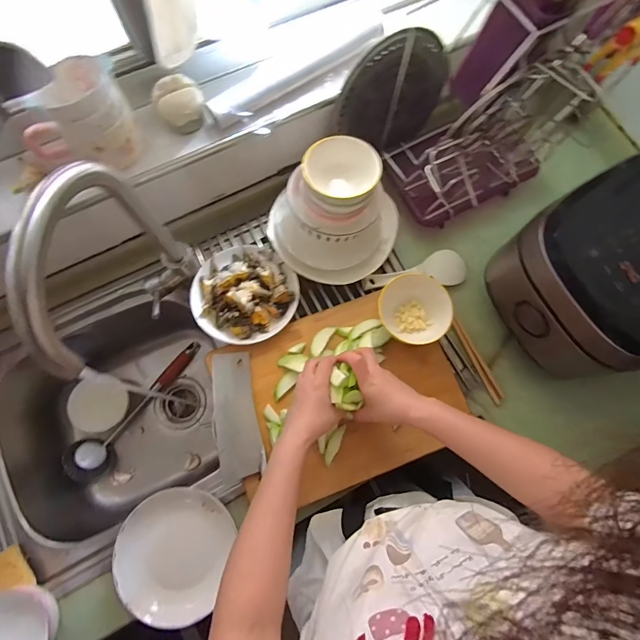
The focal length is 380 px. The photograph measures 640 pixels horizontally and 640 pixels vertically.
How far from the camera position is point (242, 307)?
599 mm

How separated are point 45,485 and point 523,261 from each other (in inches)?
34.77

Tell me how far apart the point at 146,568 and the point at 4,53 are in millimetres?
640

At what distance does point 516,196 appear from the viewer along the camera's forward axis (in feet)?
2.437

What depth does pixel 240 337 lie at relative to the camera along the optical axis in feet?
2.015

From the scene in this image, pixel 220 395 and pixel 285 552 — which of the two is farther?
pixel 220 395

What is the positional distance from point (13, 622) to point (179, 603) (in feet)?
0.690

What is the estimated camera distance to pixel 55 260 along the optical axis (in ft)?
1.849

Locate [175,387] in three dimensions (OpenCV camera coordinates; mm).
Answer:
(-317, 148, 827)

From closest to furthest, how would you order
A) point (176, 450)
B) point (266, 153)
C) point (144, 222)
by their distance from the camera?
point (144, 222) < point (266, 153) < point (176, 450)

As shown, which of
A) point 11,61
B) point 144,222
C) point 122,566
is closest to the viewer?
point 11,61

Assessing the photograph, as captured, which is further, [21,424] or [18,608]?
[21,424]

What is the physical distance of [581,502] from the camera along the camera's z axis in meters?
0.382

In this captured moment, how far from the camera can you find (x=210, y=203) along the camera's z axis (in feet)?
2.167

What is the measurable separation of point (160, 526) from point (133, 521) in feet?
0.134

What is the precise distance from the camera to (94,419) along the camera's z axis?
814mm

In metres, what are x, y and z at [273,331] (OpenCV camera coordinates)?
(-0.079, 0.019, 0.635)

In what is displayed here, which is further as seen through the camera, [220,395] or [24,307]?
[220,395]

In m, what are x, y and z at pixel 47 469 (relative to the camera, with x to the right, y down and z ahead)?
(-0.504, 0.276, 0.699)

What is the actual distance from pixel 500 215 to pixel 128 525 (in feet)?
2.707

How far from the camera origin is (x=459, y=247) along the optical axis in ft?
2.366

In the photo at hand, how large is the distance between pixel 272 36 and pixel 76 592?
1084 mm

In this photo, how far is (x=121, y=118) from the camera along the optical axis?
1.609 ft
